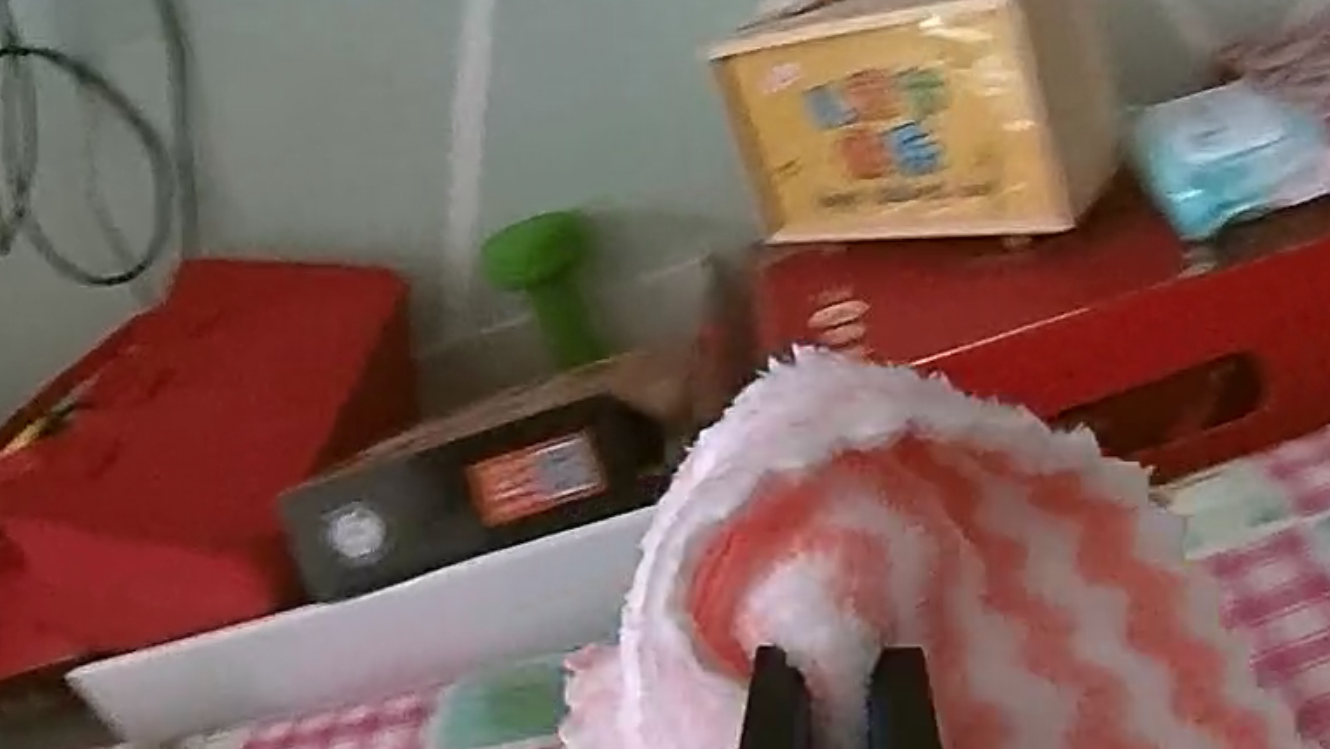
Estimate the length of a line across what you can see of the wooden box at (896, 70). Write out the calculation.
Actual span ~ 22.4 cm
Edges: (718, 77), (1110, 63)
Apparent span = sqrt((1110 - 718)**2 + (77 - 63)**2) = 392 px
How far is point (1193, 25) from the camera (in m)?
0.68
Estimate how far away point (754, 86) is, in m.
0.60
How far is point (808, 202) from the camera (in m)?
0.63
